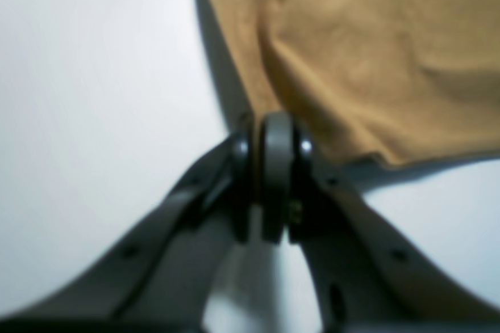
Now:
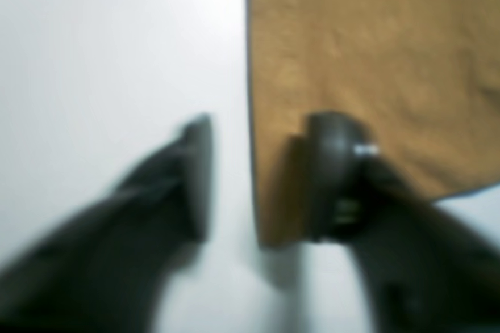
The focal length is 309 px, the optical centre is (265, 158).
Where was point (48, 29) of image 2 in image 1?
[17, 30]
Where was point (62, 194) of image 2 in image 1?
[9, 168]
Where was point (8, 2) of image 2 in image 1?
out of view
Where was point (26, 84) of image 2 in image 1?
out of view
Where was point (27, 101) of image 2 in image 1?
out of view
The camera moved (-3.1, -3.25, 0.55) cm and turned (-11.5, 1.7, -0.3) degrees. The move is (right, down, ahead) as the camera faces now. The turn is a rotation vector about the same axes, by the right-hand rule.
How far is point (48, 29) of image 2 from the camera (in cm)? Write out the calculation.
Same point in image 1: (17, 30)
Lens distortion: small
With the camera's turn undone = (17, 30) rotated by (11.5, -1.7, 0.3) degrees = (-28, -57)
Shift in y = -57 - 29 = -86 px
Pixels from centre = -57 - 158 = -215 px
Depth = (focal length × move down - pixels from centre × move ahead) / shift = (309 × (-3.25) - (-215) × 0.55) / (-86) = (-1004.25 - (-118.25)) / (-86) = -886 / (-86) = 10.3 cm
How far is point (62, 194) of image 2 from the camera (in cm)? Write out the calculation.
Same point in image 1: (9, 168)
Lens distortion: small
With the camera's turn undone = (9, 168) rotated by (11.5, -1.7, 0.3) degrees = (-11, 103)
Shift in y = 103 - 194 = -91 px
Pixels from centre = 103 - 158 = -55 px
Depth = (focal length × move down - pixels from centre × move ahead) / shift = (309 × (-3.25) - (-55) × 0.55) / (-91) = (-1004.25 - (-30.25)) / (-91) = -974 / (-91) = 10.7 cm
